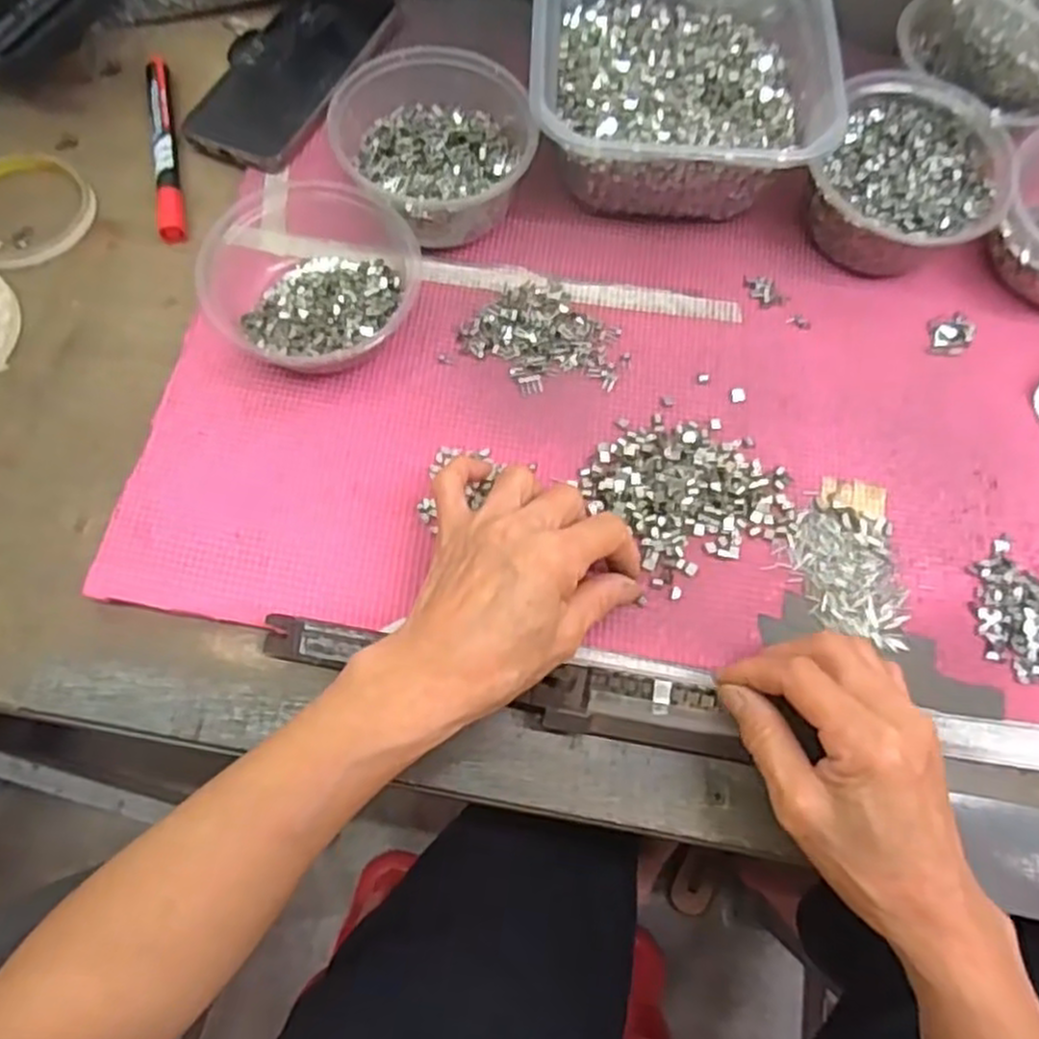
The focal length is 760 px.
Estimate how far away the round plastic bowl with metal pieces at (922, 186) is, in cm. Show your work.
Opposite edges: (808, 167), (1013, 167)
Physical span across the view ≈ 12.3 cm
Apparent span = 1013 - 808 = 205 px
Distance from the camera = focal length × physical span / apparent span = 760 × 12.3 / 205 = 45.6 cm
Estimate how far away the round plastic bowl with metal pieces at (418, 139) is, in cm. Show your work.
Opposite edges: (329, 142), (538, 142)
Physical span across the view ≈ 12.4 cm
Apparent span = 538 - 329 = 209 px
Distance from the camera = focal length × physical span / apparent span = 760 × 12.4 / 209 = 45.1 cm
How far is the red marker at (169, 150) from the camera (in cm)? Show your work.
Opposite edges: (158, 56), (174, 243)
Physical span across the view ≈ 12.0 cm
Apparent span = √((174 - 158)² + (243 - 56)²) = 188 px
Distance from the camera = focal length × physical span / apparent span = 760 × 12.0 / 188 = 48.5 cm
